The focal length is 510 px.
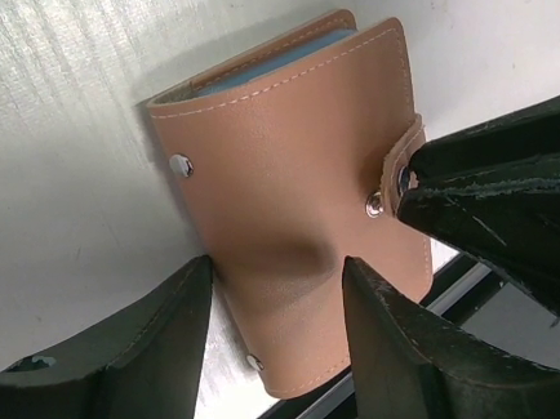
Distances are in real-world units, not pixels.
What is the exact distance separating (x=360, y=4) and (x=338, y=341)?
0.108 meters

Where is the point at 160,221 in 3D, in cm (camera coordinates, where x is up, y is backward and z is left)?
(-0.3, -13.5, 3.2)

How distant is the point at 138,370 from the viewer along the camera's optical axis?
0.256 feet

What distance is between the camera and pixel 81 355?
7.8 centimetres

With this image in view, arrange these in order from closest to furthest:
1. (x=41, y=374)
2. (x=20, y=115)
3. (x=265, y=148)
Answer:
1. (x=41, y=374)
2. (x=20, y=115)
3. (x=265, y=148)

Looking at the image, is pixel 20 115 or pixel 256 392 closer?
pixel 20 115

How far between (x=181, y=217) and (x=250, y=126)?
0.033 metres

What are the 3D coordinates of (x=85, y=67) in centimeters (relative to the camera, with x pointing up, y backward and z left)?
(3.2, -11.3, 4.3)

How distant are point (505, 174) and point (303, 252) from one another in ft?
0.191

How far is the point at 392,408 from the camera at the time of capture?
0.086m

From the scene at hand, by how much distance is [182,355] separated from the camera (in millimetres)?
110

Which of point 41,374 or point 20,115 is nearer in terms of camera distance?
point 41,374

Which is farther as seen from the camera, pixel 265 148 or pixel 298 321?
pixel 298 321

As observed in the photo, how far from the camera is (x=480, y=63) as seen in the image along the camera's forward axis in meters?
0.197

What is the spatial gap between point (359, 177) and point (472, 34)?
3.31 inches

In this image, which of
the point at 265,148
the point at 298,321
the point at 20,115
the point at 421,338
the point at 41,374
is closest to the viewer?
the point at 41,374

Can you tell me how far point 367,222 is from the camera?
160 mm

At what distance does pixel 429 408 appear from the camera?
0.065 m

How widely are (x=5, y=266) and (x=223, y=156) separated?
0.057 meters

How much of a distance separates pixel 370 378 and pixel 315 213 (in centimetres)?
5.3

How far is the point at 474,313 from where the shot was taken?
24.1cm

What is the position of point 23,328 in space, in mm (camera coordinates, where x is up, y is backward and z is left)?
(-29, -121, 62)

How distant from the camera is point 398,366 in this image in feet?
0.269
